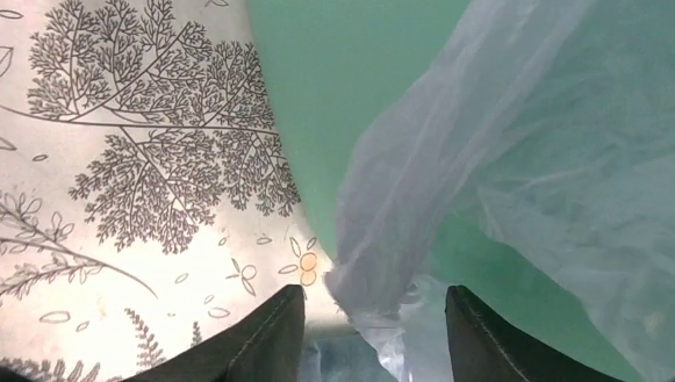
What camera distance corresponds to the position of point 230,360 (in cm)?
8.7

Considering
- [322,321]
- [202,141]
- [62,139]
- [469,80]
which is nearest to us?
[469,80]

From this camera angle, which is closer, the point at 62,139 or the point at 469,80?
the point at 469,80

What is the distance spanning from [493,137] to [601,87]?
2.4 centimetres

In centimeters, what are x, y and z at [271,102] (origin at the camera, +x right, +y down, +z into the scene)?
(-2.6, -3.6, 20.9)

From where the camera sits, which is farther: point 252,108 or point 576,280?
point 252,108

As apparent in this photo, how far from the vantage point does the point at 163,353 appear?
0.199 m

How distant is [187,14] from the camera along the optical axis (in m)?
0.189

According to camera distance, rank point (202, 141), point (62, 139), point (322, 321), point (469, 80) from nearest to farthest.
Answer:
1. point (469, 80)
2. point (62, 139)
3. point (202, 141)
4. point (322, 321)

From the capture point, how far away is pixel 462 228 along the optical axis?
0.128 meters

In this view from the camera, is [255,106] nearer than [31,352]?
No

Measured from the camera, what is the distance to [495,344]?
0.297ft

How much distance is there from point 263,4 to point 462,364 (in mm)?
145

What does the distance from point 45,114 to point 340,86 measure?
3.63 inches

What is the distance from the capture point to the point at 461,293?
129 millimetres

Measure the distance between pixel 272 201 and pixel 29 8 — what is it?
0.346ft

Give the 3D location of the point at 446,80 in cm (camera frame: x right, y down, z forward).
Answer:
(2.3, -2.3, 10.4)

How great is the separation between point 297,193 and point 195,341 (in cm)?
7.6

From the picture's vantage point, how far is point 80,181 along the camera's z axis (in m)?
0.174

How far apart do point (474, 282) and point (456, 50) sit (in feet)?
0.214

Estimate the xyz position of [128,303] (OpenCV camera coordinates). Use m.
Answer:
(-0.076, 0.042, 0.188)

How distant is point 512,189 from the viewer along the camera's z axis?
0.378ft

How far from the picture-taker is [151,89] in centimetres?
18.4
